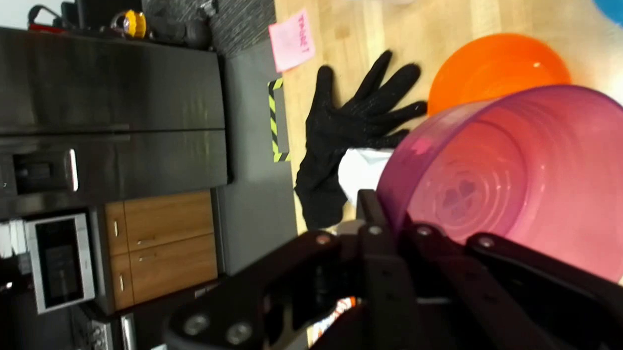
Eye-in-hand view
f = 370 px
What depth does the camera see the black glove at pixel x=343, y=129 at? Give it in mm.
I'd say 482 mm.

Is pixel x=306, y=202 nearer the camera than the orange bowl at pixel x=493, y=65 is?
No.

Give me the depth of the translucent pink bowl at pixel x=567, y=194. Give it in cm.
Roughly 18.0 cm from the viewpoint.

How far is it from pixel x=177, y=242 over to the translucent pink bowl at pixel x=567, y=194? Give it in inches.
It's about 112.5 in.

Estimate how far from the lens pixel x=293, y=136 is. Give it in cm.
Maybe 60.9 cm.

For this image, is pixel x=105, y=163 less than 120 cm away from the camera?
No.

